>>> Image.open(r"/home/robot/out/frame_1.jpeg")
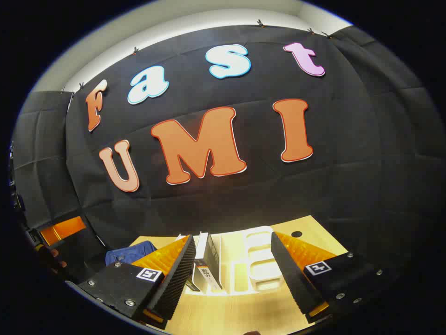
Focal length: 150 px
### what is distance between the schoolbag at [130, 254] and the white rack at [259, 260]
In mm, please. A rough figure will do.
Around 574 mm

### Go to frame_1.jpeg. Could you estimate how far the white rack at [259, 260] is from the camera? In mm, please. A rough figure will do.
Around 340 mm

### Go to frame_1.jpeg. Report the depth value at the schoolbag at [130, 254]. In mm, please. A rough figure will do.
Around 480 mm

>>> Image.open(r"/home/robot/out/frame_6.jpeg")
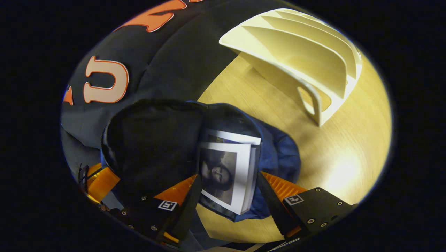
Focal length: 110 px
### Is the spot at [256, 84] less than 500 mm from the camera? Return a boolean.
True

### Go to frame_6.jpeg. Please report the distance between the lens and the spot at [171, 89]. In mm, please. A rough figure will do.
Around 416 mm

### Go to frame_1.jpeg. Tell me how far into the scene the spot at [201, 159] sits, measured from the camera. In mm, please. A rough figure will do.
Around 602 mm

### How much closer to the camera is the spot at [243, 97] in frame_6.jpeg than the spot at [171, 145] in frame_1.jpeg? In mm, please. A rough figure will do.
245 mm

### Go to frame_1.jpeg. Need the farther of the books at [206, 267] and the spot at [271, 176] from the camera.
The spot at [271, 176]

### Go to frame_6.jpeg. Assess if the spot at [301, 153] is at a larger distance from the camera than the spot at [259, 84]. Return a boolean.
False

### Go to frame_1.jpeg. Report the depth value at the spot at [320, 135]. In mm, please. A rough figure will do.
Around 568 mm

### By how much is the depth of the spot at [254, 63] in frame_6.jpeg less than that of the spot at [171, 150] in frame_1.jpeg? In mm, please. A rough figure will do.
419 mm

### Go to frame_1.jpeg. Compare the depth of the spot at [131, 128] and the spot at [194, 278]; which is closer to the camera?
The spot at [194, 278]

